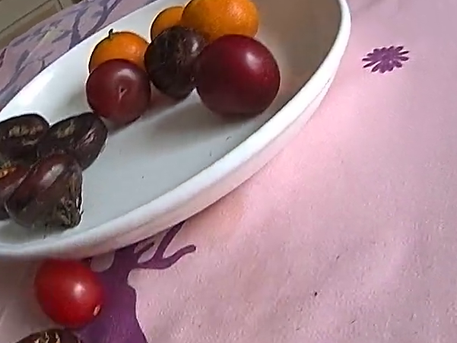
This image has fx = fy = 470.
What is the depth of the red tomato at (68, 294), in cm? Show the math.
Physical span ≈ 3.0 cm
Endpoints: (35, 294), (106, 294)
Apparent span = 106 - 35 = 71 px
Depth = focal length × physical span / apparent span = 470 × 3.0 / 71 = 19.9 cm
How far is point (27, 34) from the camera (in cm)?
61.7
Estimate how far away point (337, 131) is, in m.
0.199
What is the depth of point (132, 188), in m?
0.230
